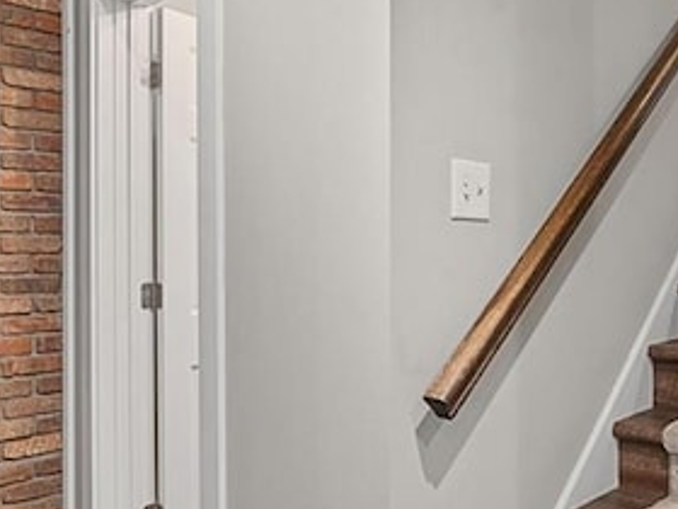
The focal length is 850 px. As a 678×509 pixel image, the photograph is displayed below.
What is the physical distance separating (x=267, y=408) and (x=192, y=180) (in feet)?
4.19

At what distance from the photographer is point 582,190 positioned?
75.7 inches

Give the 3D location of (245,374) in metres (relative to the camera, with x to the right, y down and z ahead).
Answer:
(-0.22, 0.29, 2.04)

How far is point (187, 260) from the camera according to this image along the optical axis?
2997mm

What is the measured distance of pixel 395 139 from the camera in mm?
1640

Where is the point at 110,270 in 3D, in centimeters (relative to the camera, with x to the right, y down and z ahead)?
(-72, 5, 278)

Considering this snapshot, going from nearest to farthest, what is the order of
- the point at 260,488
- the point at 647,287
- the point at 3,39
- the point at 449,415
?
the point at 449,415 → the point at 260,488 → the point at 647,287 → the point at 3,39

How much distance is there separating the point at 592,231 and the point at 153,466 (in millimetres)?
1664

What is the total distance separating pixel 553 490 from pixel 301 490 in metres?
0.60

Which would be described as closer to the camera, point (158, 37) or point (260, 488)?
point (260, 488)

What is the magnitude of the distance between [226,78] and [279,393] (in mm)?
779

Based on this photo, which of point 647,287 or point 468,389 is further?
point 647,287

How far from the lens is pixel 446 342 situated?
5.67ft

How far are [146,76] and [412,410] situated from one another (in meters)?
1.70

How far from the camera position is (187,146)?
300cm

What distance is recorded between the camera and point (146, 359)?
2.86 m

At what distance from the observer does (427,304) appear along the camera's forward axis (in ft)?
5.56

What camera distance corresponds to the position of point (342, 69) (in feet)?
5.77

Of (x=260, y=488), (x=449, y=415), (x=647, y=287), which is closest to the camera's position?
(x=449, y=415)

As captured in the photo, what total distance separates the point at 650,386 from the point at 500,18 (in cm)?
115

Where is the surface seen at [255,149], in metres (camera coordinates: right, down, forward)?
(-0.19, -0.25, 2.02)

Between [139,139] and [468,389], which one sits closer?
[468,389]

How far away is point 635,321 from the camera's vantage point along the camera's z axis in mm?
2290
